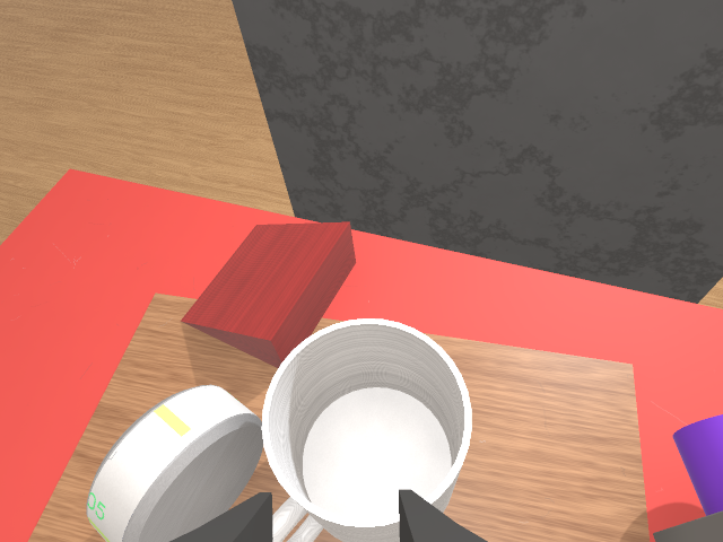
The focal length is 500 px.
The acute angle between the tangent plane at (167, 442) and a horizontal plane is 11 deg.
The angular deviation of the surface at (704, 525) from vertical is 0 deg.
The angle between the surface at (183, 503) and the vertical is 0 deg.
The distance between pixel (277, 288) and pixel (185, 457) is 127 mm.
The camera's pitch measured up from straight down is 35 deg.
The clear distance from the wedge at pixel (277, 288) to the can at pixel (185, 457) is 36 mm.
